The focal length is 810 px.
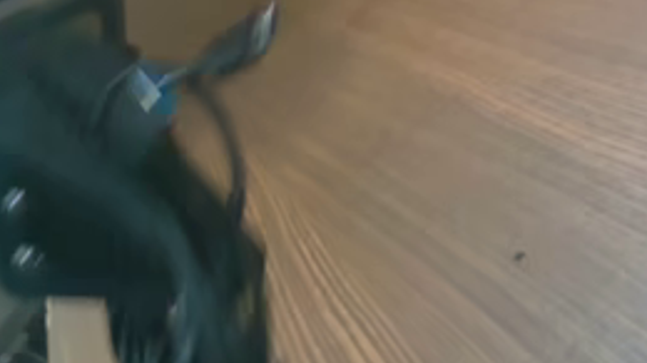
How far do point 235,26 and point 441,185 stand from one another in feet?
1.60

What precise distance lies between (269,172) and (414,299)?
23.9 centimetres

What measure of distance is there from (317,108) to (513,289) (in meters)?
0.29

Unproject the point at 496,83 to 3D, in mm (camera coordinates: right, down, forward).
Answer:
(95, -56, 486)

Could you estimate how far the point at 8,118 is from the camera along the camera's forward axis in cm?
18.7

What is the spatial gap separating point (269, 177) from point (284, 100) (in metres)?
0.10

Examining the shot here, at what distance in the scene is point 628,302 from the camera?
33.6cm

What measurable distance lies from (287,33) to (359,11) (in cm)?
11.7

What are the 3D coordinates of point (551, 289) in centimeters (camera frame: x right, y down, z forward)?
(9.5, 4.7, 36.6)

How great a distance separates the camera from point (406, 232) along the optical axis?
1.519 ft

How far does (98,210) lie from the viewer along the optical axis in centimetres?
18.5

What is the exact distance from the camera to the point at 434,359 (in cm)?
39.1

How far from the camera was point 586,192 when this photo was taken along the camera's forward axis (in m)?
0.39

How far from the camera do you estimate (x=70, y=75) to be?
201mm

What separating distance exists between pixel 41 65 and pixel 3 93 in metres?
0.01

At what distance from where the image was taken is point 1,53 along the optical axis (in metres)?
0.20

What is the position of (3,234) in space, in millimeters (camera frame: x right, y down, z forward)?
(-84, 14, 202)

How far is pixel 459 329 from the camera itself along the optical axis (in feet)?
1.28
